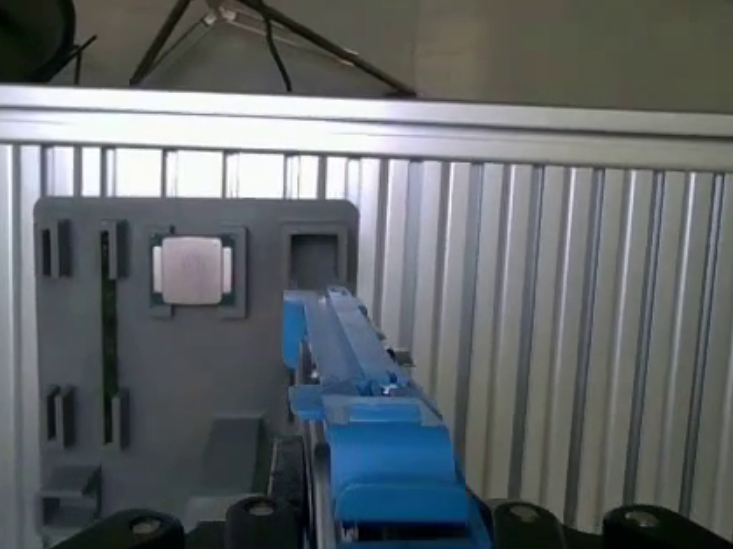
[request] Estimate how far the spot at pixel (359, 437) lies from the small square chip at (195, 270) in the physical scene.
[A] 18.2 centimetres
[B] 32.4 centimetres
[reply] B
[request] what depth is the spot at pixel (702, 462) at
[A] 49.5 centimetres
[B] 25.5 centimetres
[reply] A
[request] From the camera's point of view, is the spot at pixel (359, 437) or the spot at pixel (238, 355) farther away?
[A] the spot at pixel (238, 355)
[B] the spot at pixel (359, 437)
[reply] A
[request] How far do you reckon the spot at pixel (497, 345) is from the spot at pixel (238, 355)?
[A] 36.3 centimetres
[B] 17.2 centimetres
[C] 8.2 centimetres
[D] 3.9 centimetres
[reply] B
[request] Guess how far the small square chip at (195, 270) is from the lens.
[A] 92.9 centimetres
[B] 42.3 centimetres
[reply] B
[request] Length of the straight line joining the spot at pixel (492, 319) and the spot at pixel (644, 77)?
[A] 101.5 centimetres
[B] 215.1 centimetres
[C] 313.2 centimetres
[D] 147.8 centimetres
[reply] A
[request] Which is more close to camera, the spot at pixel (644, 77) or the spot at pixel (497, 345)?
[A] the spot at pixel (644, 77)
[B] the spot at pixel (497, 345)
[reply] B
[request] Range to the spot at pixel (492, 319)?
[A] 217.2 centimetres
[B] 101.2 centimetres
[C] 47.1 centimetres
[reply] C
